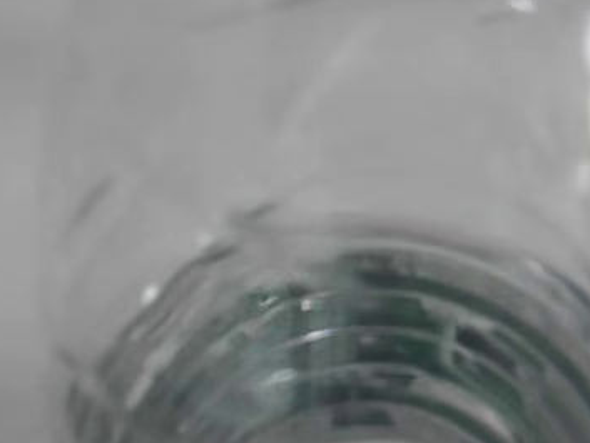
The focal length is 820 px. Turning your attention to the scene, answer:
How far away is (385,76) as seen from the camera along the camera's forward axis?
0.342 m

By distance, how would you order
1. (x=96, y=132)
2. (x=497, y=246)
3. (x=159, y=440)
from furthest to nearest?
1. (x=96, y=132)
2. (x=497, y=246)
3. (x=159, y=440)

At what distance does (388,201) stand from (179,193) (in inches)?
2.81

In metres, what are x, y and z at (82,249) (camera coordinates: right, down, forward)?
(-0.065, 0.009, 0.259)

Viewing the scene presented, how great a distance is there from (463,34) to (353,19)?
51 mm

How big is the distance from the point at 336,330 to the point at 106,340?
6.7 cm

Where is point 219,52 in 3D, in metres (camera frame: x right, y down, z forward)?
(-0.033, -0.074, 0.362)

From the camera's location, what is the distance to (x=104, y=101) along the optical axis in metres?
0.334

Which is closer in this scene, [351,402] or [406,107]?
[351,402]

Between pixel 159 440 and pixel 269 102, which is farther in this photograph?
pixel 269 102

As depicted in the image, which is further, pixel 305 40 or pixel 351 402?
pixel 305 40

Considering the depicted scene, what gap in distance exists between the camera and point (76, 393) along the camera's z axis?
0.682 feet

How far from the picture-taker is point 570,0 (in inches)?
16.21

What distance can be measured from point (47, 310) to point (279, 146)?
0.108 metres

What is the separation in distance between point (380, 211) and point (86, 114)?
0.417 ft

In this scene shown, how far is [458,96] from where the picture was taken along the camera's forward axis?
13.10 inches

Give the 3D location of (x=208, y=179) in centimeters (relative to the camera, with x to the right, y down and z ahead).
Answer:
(-3.0, -1.5, 29.0)

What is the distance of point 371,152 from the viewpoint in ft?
0.985

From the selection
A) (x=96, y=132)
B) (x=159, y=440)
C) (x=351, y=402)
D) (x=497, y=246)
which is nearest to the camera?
(x=159, y=440)

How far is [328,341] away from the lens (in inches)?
7.45

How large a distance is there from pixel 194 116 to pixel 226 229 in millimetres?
75

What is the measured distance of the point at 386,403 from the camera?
0.568 ft

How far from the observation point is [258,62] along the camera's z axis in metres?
0.354
